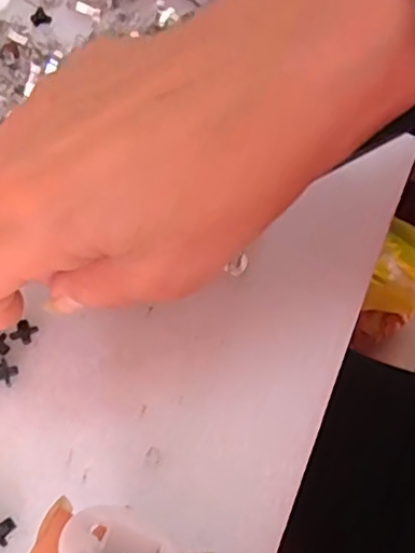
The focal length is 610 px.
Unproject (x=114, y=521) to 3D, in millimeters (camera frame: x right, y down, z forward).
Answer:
(-25, 65, 152)

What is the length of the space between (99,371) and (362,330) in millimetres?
839

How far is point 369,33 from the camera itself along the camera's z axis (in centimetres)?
15.2

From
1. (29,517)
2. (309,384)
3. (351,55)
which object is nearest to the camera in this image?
(351,55)

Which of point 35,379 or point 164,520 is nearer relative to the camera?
point 164,520

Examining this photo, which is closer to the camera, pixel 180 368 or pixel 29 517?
pixel 29 517

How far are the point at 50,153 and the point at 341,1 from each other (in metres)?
0.078

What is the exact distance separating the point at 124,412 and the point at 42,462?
35 millimetres

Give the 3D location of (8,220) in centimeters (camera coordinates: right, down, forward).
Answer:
(-5.2, -1.4, 16.3)

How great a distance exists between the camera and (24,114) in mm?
181

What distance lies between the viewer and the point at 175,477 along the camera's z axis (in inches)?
8.16

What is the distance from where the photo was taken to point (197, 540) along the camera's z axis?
0.195 m

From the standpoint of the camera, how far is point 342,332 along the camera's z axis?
23.4 cm

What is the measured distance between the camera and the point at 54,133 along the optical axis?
16.7cm

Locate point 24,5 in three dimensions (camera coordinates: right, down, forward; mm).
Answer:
(-95, -135, 340)

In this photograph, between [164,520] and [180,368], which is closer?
[164,520]

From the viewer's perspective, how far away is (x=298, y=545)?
43.8 centimetres

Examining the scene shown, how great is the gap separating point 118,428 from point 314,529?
287 mm

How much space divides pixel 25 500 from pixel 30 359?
5.6 centimetres

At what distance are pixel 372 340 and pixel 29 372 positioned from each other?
2.841ft

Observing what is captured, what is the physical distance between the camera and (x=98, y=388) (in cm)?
22.7

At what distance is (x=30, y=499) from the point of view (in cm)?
20.0

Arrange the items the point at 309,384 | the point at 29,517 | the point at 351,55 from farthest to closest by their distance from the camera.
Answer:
the point at 309,384 > the point at 29,517 > the point at 351,55
